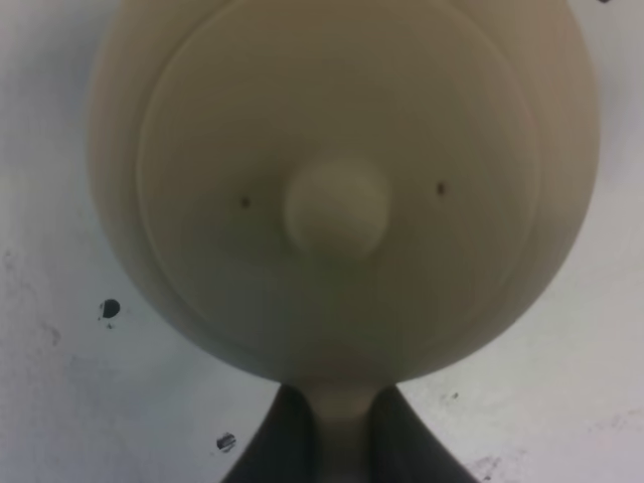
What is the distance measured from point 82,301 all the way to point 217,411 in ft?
0.170

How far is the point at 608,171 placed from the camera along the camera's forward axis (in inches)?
6.72

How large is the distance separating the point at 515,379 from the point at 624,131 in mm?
76

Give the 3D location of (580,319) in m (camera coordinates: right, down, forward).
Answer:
(0.075, 0.023, 0.178)

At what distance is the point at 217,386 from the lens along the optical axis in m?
0.184

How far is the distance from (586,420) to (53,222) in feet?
0.545

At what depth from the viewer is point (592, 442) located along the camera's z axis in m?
0.185

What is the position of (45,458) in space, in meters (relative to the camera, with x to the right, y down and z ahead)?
(-0.084, 0.068, 0.190)

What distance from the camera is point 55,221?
178mm

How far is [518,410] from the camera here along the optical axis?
0.600 ft

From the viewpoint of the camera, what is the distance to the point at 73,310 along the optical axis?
0.182 meters

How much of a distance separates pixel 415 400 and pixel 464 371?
1.7 centimetres

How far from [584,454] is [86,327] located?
153 millimetres

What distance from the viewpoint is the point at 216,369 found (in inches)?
7.22

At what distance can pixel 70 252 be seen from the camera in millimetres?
179

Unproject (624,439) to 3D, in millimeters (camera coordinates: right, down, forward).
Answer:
(91, 60, 184)

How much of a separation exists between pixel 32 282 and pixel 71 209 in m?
0.025

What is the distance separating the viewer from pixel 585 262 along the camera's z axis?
175mm
